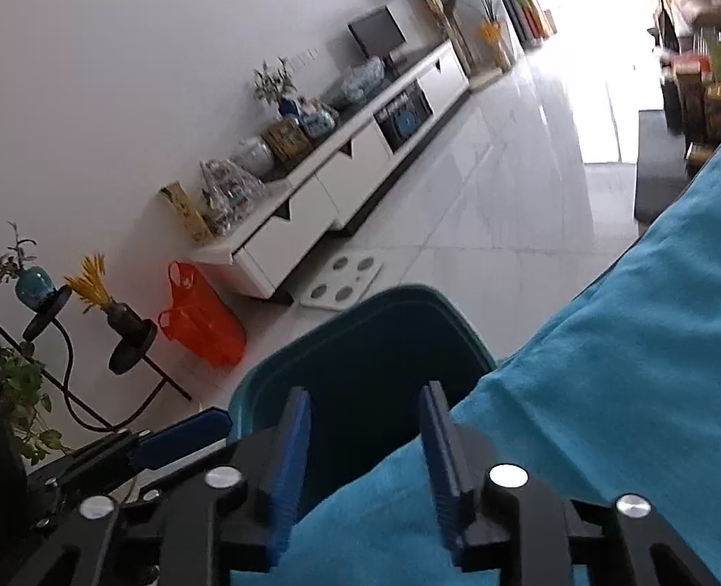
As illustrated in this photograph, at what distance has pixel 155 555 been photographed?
6.5 centimetres

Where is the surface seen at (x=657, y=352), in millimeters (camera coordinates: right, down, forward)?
(124, 25, 145)

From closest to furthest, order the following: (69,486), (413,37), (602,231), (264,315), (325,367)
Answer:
(69,486)
(325,367)
(602,231)
(264,315)
(413,37)

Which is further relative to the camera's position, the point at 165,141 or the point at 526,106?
the point at 526,106

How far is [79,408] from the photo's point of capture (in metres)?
1.332

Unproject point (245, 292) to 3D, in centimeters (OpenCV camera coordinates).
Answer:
(-46.3, -0.1, 166.5)

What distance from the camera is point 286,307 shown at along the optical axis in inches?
67.82

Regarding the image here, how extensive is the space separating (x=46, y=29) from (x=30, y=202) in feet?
2.402

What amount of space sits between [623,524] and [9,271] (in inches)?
60.61

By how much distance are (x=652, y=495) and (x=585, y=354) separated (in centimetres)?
7.0

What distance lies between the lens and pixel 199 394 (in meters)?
1.561

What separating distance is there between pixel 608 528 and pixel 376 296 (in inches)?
11.58

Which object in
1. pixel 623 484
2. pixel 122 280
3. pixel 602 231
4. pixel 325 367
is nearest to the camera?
pixel 623 484

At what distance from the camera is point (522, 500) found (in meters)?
0.069

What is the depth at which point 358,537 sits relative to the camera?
152mm

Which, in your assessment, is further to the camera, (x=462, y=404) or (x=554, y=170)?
(x=554, y=170)

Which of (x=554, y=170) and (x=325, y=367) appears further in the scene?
(x=554, y=170)

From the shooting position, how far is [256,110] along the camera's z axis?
73.02 inches

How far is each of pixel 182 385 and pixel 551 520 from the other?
1793 mm

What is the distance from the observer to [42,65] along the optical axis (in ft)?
3.721

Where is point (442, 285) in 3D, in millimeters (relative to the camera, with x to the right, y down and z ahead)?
(267, -24, 1380)

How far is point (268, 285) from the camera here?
162.1 centimetres

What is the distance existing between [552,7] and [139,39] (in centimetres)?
316.9
